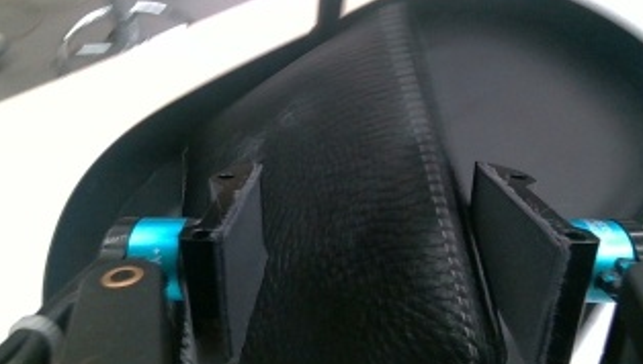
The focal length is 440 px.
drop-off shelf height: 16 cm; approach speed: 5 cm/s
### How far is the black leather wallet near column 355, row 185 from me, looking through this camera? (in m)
0.119m

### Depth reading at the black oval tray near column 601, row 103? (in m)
0.232m

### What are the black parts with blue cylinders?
They appear to be the jaws of the gripper.

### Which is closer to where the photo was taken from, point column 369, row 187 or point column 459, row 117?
Point column 369, row 187

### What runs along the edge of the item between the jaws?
A line of stitching runs along its edge.

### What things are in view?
A black leather-like item in a dark rounded container, two gripper jaws with bright blue parts, and a white surface are in view.

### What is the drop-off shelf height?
The drop-off shelf height is 16 cm.

